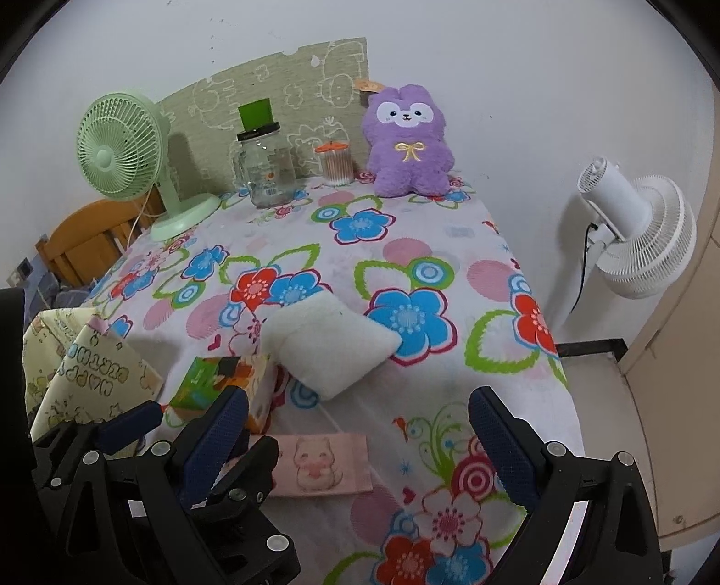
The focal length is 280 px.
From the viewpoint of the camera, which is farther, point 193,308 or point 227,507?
point 193,308

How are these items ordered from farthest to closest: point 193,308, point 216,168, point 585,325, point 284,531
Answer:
point 585,325
point 216,168
point 193,308
point 284,531

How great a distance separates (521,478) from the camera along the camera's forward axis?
0.061 m

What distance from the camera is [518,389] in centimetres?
16.8

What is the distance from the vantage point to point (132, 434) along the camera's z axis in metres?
0.111

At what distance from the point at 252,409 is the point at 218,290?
0.609 feet

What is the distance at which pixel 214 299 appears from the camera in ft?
0.924

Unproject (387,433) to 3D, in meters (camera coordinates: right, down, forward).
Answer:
(0.018, 0.088, 0.161)

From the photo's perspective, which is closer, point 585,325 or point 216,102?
point 216,102

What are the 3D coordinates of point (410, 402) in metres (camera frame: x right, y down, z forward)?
(0.034, 0.072, 0.175)

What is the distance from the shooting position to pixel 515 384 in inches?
6.75

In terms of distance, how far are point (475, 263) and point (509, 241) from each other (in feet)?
1.368

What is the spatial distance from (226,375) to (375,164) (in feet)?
1.200

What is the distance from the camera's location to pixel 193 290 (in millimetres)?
303

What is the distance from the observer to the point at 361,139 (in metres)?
0.493

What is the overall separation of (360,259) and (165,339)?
0.750 feet

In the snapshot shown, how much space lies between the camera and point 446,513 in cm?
11.7
